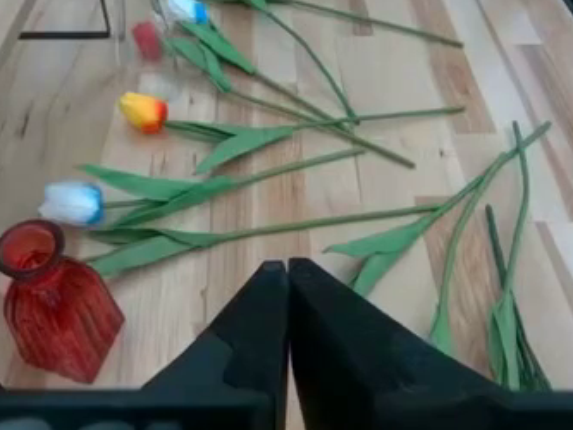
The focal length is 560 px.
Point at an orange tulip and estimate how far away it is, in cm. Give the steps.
Pixel: (143, 107)
Endpoints: (119, 100), (162, 121)
Apparent size = √((162 - 119)² + (121 - 100)²) = 48 px
Real size ≈ 4.5 cm
Distance = focal length · real size / apparent size = 560 · 4.5 / 48 = 52.5 cm
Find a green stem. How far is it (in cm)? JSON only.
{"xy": [269, 12], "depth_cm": 62.5}
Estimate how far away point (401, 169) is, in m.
0.475
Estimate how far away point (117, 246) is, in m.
0.425
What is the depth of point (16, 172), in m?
0.476
